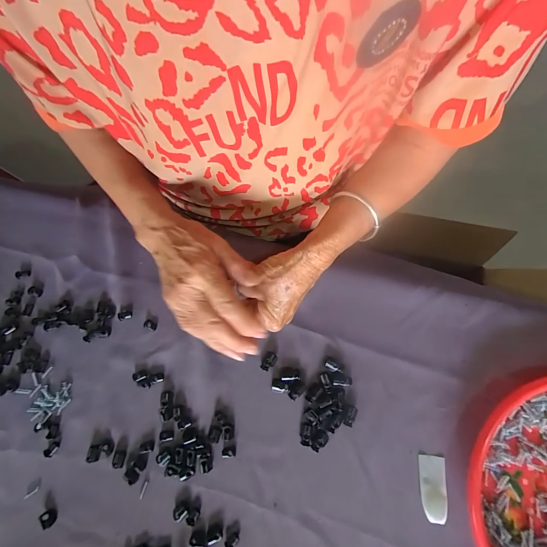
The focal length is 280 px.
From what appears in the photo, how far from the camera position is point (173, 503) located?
0.950ft

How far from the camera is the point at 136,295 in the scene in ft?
1.109

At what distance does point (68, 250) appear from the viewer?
0.346m

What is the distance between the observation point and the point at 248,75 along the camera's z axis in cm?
18.4

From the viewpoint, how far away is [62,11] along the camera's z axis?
17.0 cm

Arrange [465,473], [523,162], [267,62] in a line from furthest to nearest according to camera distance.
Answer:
[523,162], [465,473], [267,62]

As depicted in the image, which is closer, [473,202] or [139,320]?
[139,320]

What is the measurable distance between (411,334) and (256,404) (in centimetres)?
19.1

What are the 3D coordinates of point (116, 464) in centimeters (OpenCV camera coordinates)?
(-16.3, 19.8, 29.4)

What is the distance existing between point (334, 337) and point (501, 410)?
0.576 ft

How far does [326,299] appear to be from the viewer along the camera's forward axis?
1.090 feet

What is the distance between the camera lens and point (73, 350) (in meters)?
0.323

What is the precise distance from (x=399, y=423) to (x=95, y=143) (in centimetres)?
43.1

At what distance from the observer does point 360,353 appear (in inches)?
12.61

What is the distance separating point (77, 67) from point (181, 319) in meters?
0.213

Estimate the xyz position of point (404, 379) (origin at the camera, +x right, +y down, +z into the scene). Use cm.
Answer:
(14.6, 11.7, 31.5)

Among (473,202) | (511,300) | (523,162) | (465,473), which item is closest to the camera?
(465,473)

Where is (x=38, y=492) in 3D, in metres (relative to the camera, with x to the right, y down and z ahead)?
(-0.240, 0.224, 0.290)

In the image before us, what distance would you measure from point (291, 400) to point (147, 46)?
0.320m

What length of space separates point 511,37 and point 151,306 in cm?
37.6

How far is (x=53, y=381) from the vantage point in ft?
1.040

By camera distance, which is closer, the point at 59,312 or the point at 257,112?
the point at 257,112
